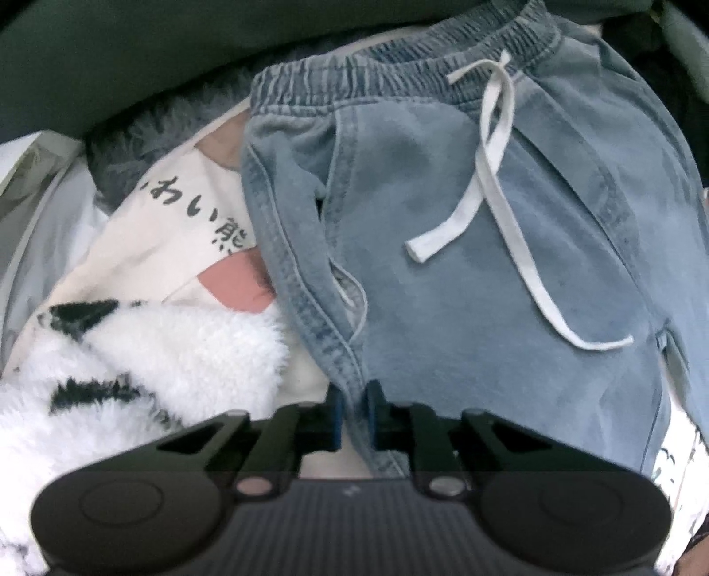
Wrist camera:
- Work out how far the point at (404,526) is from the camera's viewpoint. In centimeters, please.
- I'd say 4.5 cm.
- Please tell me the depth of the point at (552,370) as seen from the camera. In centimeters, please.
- Roughly 18.0 cm.
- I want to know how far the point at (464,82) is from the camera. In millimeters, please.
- Somewhere near 186 mm.
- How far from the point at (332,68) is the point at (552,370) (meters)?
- Looks like 0.234 m.
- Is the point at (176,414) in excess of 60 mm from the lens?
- yep
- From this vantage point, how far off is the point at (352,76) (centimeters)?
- About 15.7 cm from the camera.
